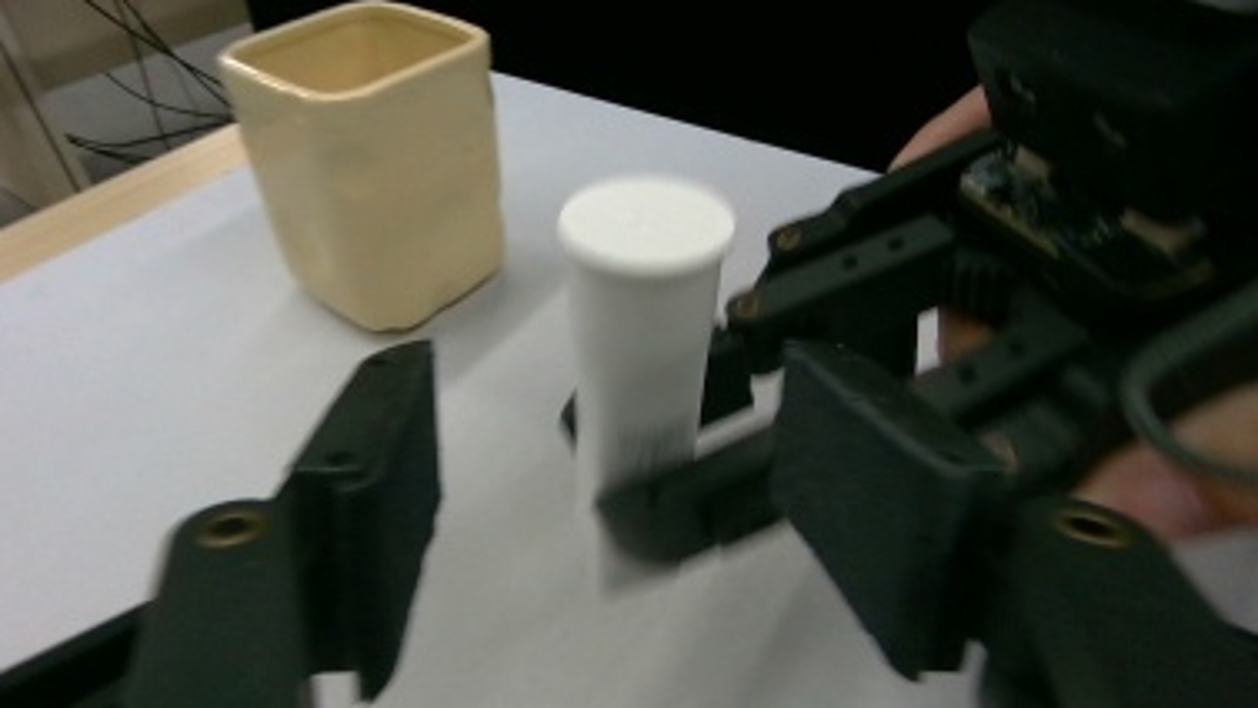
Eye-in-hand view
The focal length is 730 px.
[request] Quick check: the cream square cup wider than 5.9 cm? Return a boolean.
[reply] True
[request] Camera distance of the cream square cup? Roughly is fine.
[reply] The cream square cup sits about 25 cm away.
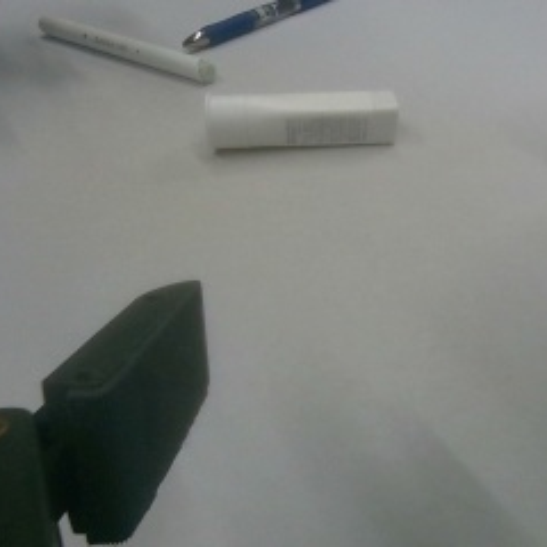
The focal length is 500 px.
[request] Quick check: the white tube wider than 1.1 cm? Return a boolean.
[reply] True
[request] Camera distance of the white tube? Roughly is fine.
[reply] The white tube sits about 23 cm away.
